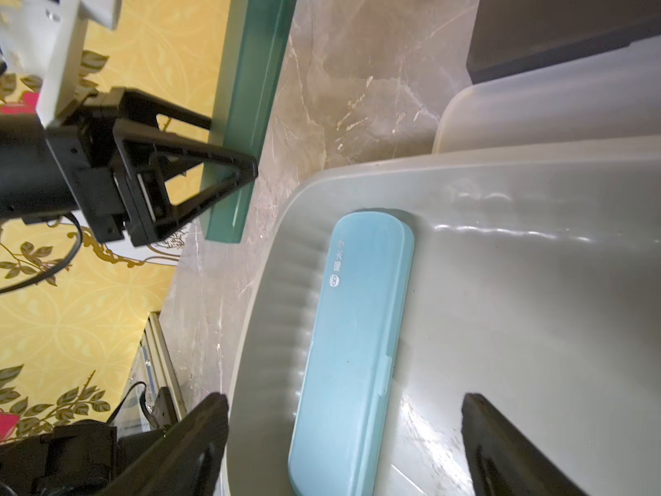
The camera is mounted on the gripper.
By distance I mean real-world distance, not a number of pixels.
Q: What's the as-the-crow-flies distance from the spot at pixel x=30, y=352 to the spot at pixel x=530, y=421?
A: 790 mm
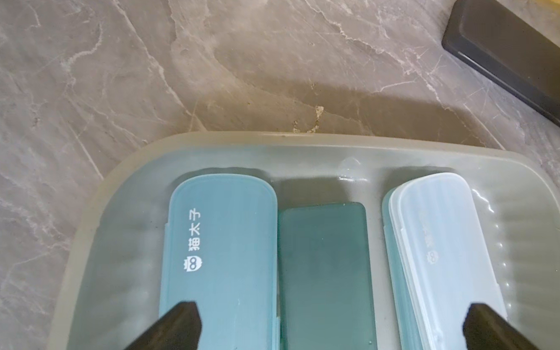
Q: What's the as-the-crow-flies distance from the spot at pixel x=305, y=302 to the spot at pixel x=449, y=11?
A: 329 mm
